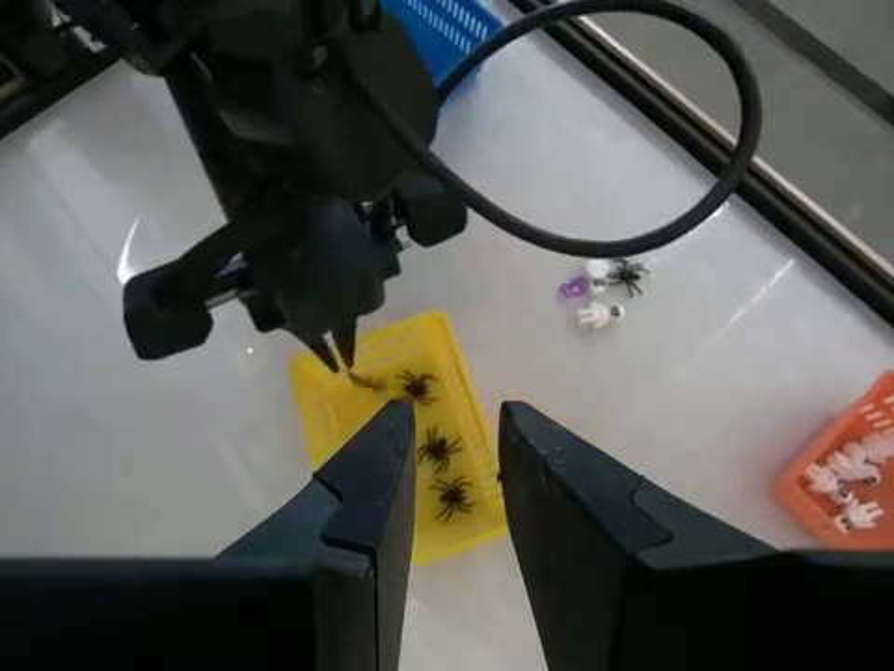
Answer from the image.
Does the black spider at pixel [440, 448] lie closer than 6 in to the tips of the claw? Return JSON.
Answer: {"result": false}
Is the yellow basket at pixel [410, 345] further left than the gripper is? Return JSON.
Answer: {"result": true}
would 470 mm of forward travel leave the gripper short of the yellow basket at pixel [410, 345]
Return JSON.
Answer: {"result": false}
